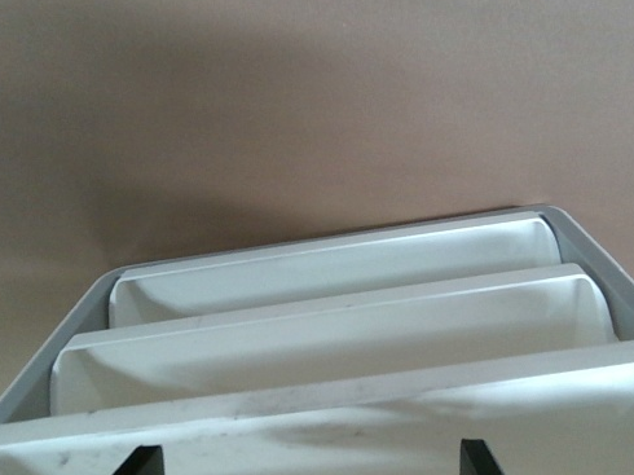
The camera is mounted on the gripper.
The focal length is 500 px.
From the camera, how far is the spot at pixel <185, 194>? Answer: 30.2 cm.
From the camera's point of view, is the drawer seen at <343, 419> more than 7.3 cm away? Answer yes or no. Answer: Yes.
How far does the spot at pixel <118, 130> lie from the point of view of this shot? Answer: 28.5 cm.
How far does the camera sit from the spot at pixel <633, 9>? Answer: 24.9 cm.
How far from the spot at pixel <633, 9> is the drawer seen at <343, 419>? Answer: 24.8 cm.
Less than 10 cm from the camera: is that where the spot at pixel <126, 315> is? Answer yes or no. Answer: No.
